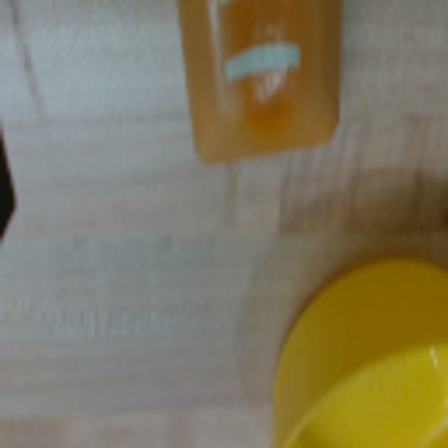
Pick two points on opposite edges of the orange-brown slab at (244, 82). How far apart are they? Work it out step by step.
Real size ≈ 4.3 cm
Opposite edges: (187, 82), (337, 82)
Size in the image = 337 - 187 = 150 px
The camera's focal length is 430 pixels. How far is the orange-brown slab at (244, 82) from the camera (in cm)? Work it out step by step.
Distance = focal length * real size / size in the image = 430 * 4.3 / 150 = 12.3 cm
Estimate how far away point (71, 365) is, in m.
0.189
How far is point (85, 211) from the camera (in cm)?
15.7
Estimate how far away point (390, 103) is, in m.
0.144
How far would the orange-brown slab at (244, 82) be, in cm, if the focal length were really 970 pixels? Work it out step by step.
Distance = focal length * real size / size in the image = 970 * 4.3 / 150 = 27.8 cm
